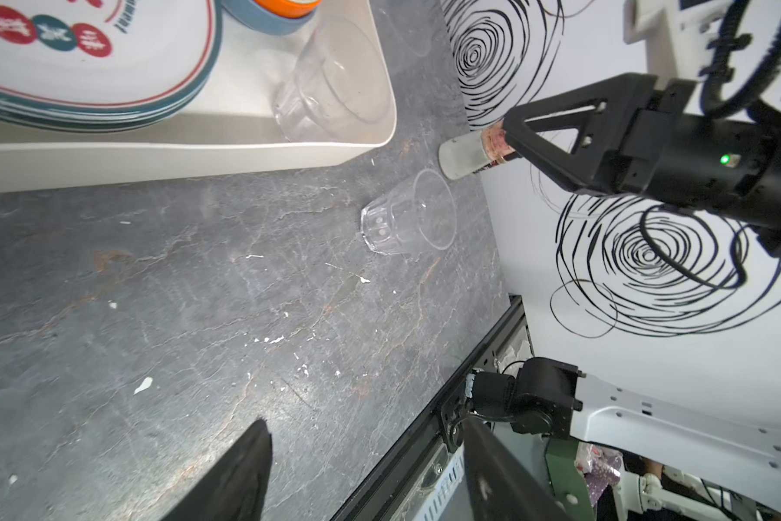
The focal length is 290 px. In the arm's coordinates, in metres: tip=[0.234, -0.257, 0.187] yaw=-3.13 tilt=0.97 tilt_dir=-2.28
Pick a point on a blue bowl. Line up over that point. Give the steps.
Blue bowl: at (265, 22)
Where the gripper would land: (199, 374)
Error right in the picture ≈ 0.014 m
Error up in the picture ≈ 0.279 m
Picture right, in the arm's axes = (cos(yaw), sin(yaw)) = (cos(-3.13), sin(-3.13)) = (-1.000, -0.012)
Picture up, in the arm's axes = (-sin(yaw), cos(yaw)) = (0.012, -1.000)
Move = error right · picture right + error up · picture up = 0.014 · (-1.000, -0.012) + 0.279 · (0.012, -1.000) = (-0.011, -0.279) m
Goal = tip + move = (0.234, -0.257) + (-0.011, -0.279) = (0.223, -0.536) m
Distance to move = √((-0.011)² + (-0.279)²) = 0.279 m
Already lined up (within 0.02 m)? 0.279 ≥ 0.02, so no
